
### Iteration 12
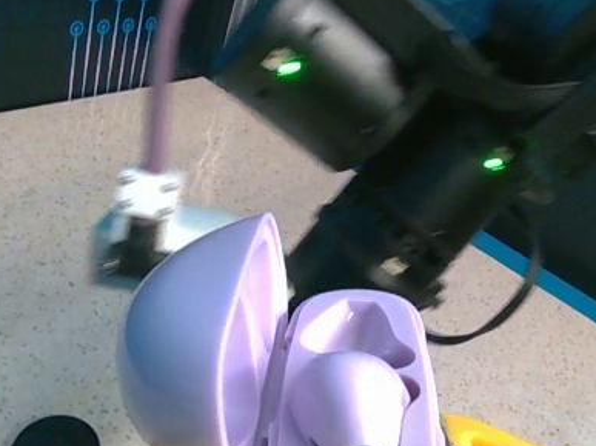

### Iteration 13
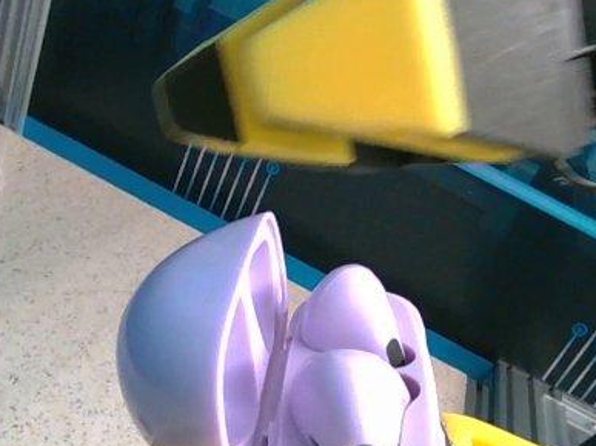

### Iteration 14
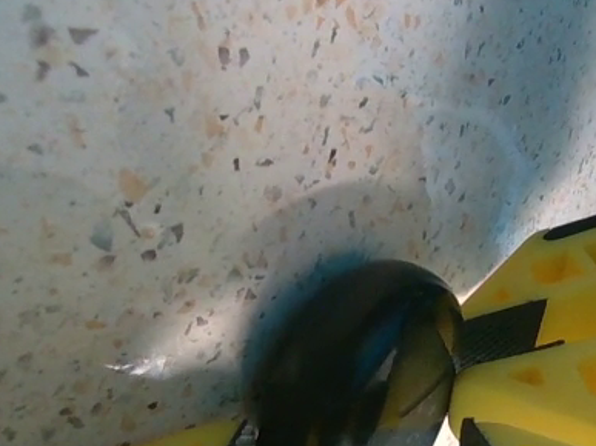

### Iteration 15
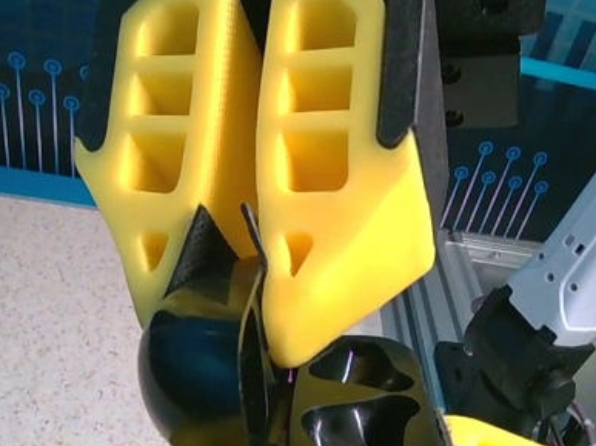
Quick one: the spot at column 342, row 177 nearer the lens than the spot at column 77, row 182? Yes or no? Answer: yes
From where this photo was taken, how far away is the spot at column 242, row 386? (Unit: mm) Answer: The z-distance from the camera to the spot at column 242, row 386 is 68 millimeters.
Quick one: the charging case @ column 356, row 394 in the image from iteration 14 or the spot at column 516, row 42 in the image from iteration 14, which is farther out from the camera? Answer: Of the spot at column 516, row 42 in the image from iteration 14 and the charging case @ column 356, row 394 in the image from iteration 14, the one with the larger depth is the spot at column 516, row 42 in the image from iteration 14.
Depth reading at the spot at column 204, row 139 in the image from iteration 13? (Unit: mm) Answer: The spot at column 204, row 139 in the image from iteration 13 appears at a camera distance of 164 millimeters.
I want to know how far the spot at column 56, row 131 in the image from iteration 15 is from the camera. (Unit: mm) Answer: The range from the camera to the spot at column 56, row 131 in the image from iteration 15 is 716 millimeters.
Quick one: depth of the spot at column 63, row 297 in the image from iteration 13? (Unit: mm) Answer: The depth of the spot at column 63, row 297 in the image from iteration 13 is 555 millimeters.
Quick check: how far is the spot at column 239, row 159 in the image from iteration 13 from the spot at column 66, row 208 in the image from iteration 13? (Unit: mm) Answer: The segment joining the spot at column 239, row 159 in the image from iteration 13 and the spot at column 66, row 208 in the image from iteration 13 has a length of 212 millimeters.
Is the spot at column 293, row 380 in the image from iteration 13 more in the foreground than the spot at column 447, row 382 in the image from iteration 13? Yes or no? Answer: yes
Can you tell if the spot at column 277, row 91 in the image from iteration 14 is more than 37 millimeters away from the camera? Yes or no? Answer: yes
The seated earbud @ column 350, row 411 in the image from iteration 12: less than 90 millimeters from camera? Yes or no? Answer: yes
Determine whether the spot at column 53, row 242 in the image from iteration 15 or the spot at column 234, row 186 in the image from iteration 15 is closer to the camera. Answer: The nearer to the camera, of the spot at column 53, row 242 in the image from iteration 15 and the spot at column 234, row 186 in the image from iteration 15, is the spot at column 234, row 186 in the image from iteration 15.
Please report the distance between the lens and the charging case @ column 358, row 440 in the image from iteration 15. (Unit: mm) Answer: The camera sees the charging case @ column 358, row 440 in the image from iteration 15 at a depth of 82 millimeters.
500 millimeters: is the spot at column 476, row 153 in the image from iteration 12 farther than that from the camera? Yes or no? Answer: no
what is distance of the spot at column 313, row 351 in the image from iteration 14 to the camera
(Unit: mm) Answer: Seen from the camera, the spot at column 313, row 351 in the image from iteration 14 lies at a depth of 90 millimeters.
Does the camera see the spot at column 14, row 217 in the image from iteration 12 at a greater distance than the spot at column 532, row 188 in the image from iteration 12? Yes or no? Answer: yes
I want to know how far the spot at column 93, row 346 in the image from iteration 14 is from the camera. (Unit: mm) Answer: The range from the camera to the spot at column 93, row 346 in the image from iteration 14 is 74 millimeters.
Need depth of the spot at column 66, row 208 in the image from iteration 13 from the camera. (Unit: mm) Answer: The camera is separated from the spot at column 66, row 208 in the image from iteration 13 by 677 millimeters.
